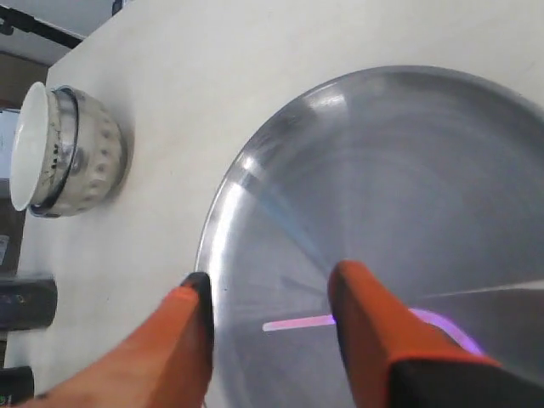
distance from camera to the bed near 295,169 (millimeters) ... not in the image
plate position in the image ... 383,161
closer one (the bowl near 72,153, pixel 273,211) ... pixel 273,211
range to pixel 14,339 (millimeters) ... 606
